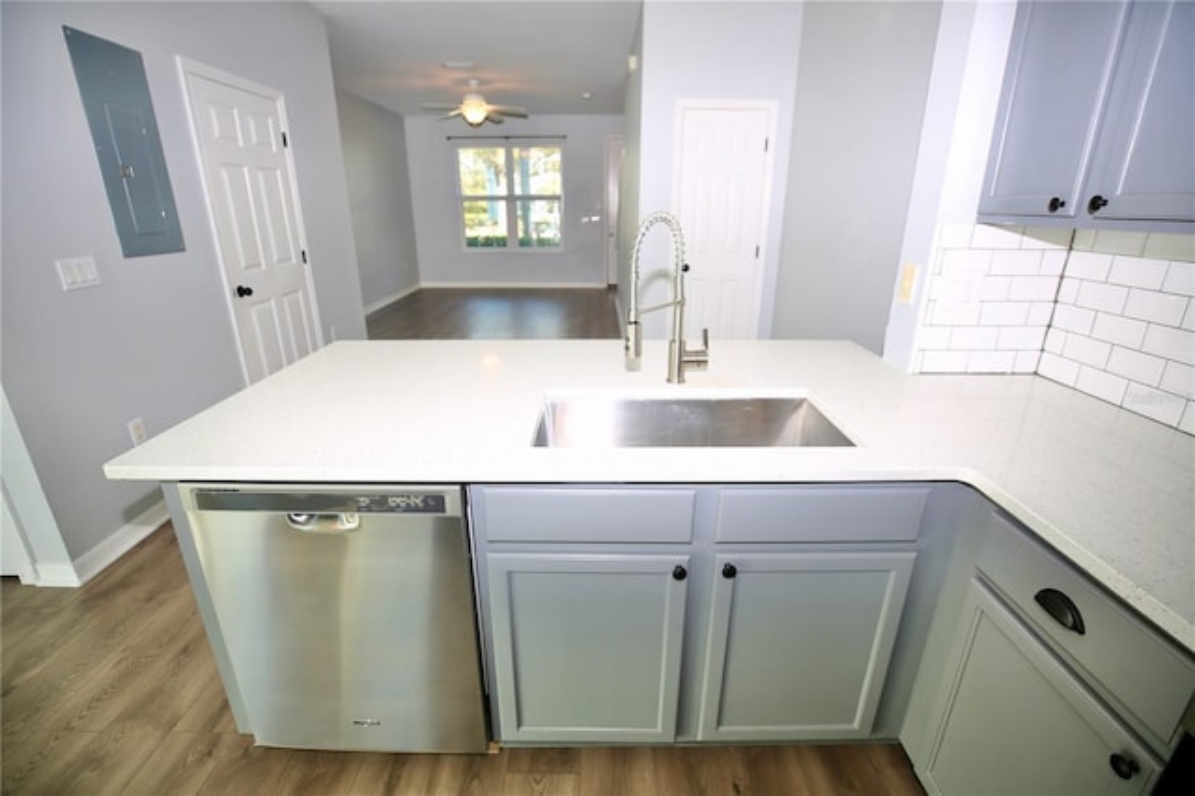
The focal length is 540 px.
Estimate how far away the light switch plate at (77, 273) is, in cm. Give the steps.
Edge pixels: (57, 275), (97, 268)
Actual size: about 15.8 cm
Size in the image = sqrt((97 - 57)^2 + (275 - 268)^2) = 41 px
Distance from the camera = focal length * actual size / size in the image = 540 * 15.8 / 41 = 208.1 cm
